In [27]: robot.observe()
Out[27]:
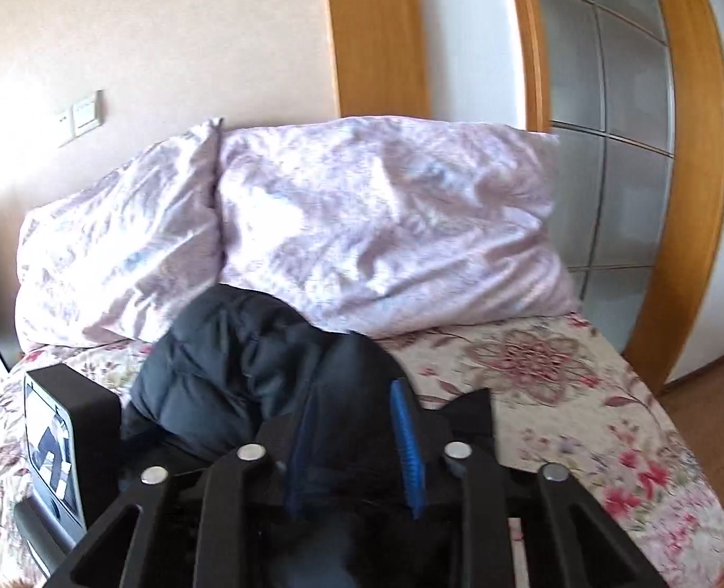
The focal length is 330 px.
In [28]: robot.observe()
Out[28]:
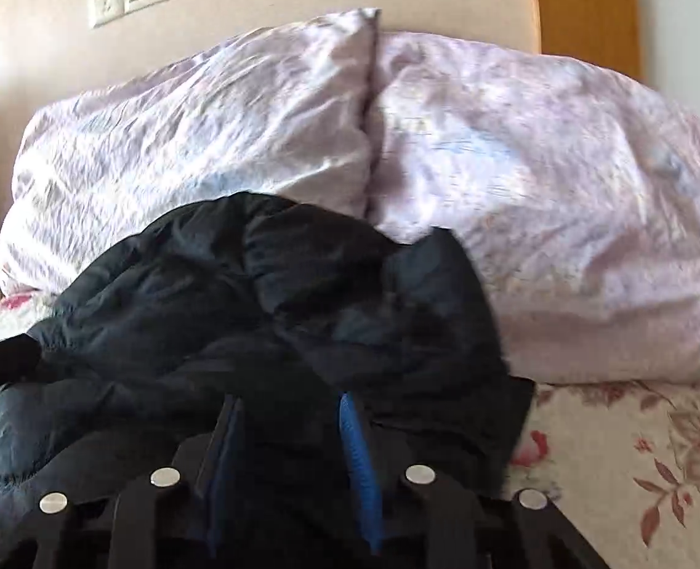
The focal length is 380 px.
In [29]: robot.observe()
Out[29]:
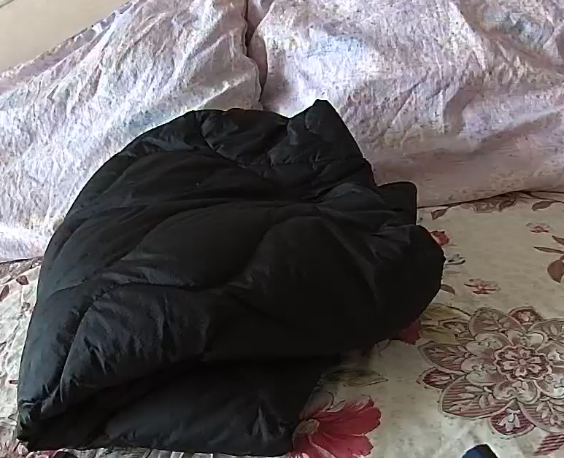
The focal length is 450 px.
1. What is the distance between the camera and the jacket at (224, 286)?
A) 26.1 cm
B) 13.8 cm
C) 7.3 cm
A) 26.1 cm
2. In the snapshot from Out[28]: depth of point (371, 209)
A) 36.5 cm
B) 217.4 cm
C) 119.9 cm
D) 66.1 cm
A) 36.5 cm
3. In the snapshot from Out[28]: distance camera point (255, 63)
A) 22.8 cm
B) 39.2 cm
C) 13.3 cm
B) 39.2 cm
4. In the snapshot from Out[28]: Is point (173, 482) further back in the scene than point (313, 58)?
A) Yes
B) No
B) No
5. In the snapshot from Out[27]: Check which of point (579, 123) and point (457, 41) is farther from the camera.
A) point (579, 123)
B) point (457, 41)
A) point (579, 123)
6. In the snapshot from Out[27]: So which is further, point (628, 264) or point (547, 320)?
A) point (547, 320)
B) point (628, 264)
B) point (628, 264)
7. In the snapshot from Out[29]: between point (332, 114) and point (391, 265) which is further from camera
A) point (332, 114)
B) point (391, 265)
A) point (332, 114)
